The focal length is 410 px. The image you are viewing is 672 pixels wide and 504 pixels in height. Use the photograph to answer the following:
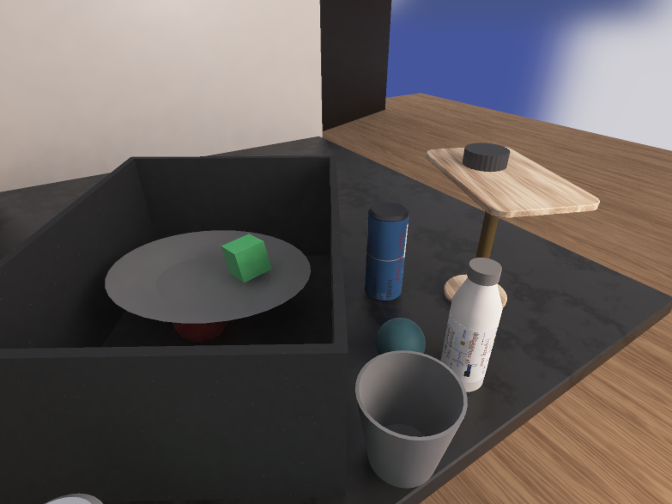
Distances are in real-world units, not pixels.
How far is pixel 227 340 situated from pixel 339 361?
0.928 feet

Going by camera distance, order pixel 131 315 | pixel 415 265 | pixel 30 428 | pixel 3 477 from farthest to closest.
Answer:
pixel 415 265
pixel 131 315
pixel 3 477
pixel 30 428

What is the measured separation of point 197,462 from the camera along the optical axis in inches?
12.68

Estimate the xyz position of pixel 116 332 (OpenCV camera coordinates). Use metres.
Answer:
(-0.280, 0.103, 0.524)

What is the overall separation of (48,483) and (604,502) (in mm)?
1346

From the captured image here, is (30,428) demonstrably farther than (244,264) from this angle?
No

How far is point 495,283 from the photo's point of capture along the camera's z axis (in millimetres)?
386

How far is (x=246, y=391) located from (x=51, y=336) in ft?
0.853

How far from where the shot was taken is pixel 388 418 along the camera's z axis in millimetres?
403

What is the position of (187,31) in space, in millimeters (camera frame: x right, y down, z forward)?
(-354, -527, 984)

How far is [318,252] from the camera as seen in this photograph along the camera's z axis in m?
0.681

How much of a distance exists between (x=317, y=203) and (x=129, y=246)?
276 millimetres

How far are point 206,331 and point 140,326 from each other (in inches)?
4.67

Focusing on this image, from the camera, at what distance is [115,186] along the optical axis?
540 mm

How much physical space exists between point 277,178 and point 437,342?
1.066 ft

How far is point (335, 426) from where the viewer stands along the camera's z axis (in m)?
0.302

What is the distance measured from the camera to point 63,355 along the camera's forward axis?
0.863 feet

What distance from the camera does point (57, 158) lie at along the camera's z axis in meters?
0.953

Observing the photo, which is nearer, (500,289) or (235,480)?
(235,480)

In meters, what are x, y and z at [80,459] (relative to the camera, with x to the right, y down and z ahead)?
(-0.198, 0.161, 0.317)

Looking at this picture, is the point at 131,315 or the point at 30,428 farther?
the point at 131,315

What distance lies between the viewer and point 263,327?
1.745ft

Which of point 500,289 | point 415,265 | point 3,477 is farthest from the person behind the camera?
point 415,265
